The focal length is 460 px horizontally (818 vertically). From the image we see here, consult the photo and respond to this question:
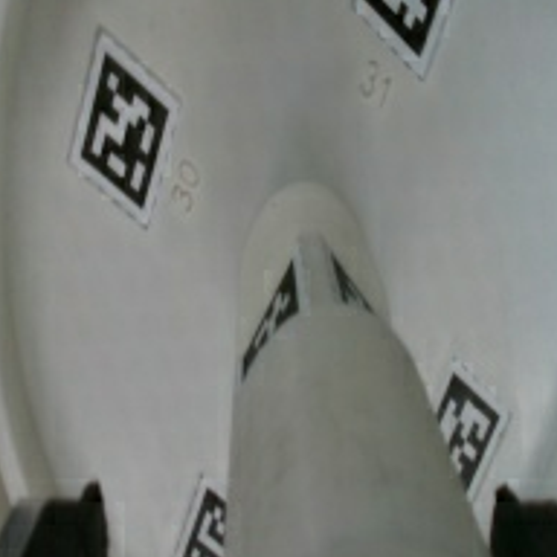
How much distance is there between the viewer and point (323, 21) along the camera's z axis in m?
0.131

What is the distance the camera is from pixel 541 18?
13.3 centimetres

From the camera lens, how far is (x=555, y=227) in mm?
145

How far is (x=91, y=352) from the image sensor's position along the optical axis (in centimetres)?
14.6

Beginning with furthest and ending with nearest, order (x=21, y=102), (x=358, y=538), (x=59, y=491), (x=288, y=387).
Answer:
(x=59, y=491) → (x=21, y=102) → (x=288, y=387) → (x=358, y=538)

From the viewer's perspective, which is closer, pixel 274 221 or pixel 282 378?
pixel 282 378

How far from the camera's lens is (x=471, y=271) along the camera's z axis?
0.147 meters

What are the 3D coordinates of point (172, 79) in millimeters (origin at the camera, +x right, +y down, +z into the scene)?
(-31, -32, 132)

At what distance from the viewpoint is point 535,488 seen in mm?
161

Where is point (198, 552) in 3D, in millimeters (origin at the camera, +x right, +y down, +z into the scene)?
(-28, 55, 162)

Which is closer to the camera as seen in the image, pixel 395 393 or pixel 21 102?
pixel 395 393

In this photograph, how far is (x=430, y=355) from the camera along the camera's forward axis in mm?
152

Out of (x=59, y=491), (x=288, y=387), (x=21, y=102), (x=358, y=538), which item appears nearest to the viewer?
(x=358, y=538)

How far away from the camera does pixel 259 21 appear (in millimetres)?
130

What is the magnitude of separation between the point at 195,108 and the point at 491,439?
11.6 centimetres

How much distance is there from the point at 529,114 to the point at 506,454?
0.213 ft

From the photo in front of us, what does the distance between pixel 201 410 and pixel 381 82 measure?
0.268 ft

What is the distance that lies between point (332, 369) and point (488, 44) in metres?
0.093

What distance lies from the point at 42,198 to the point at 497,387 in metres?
0.148

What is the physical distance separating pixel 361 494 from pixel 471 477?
12.1 cm

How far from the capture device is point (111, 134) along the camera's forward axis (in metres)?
0.134

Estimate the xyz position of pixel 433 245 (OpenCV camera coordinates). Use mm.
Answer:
(49, -6, 145)
